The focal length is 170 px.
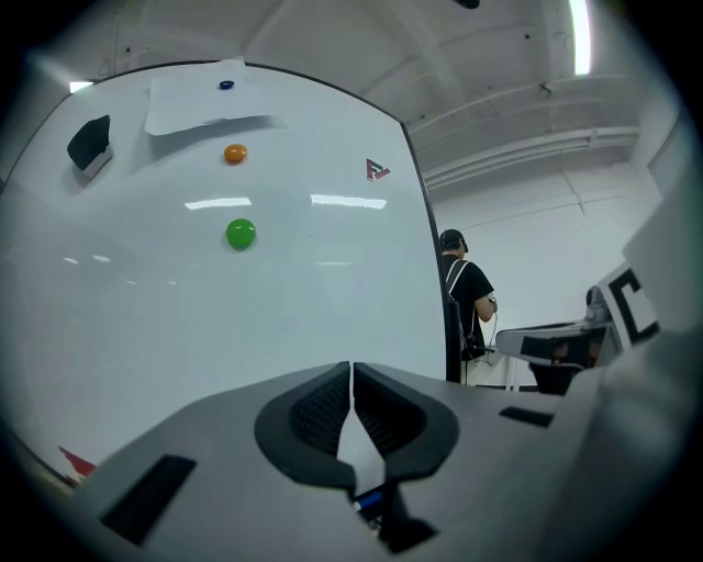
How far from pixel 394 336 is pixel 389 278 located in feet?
0.287

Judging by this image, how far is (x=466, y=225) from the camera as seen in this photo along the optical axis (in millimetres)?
2029

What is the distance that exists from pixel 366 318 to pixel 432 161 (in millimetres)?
3074

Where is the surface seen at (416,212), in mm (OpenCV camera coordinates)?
(140, -143, 318)

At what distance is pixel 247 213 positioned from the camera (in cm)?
16.5

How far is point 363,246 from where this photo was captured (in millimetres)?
233

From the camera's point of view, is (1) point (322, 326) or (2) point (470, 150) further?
(2) point (470, 150)

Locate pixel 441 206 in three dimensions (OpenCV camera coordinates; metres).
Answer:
(1.443, -1.171, 2.310)

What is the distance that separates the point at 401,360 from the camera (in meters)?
0.232

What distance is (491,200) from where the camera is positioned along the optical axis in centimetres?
177.8

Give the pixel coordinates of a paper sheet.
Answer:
(210, 104)

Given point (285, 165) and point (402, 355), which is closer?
point (285, 165)

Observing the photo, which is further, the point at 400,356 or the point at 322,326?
the point at 400,356

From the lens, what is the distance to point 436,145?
1959 mm

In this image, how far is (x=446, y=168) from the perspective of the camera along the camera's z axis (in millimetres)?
1704

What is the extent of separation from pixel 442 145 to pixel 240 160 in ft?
9.948

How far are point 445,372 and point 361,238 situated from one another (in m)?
0.302

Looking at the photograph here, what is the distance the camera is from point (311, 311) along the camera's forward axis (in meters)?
0.183
